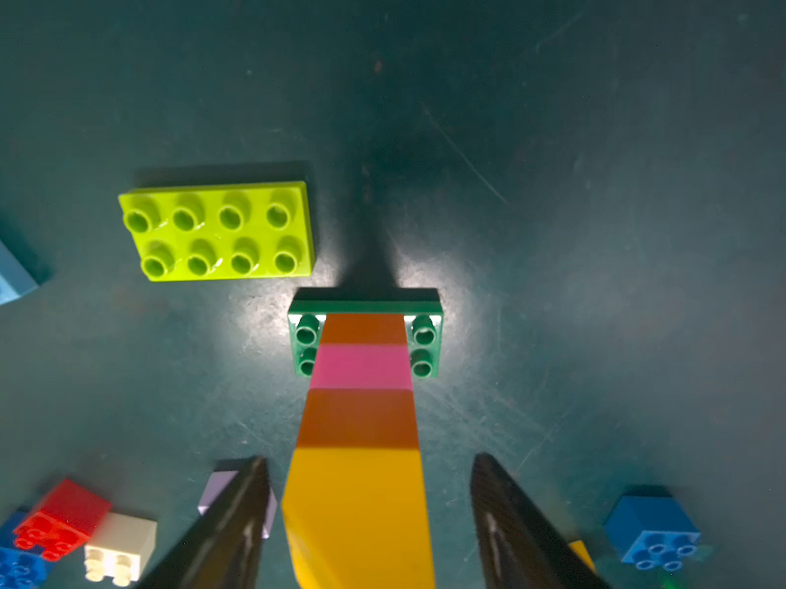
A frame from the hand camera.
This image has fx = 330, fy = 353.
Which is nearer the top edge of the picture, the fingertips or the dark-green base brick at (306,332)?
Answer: the dark-green base brick at (306,332)
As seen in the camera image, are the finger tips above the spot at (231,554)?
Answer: yes
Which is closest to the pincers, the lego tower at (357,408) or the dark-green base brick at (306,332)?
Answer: lego tower
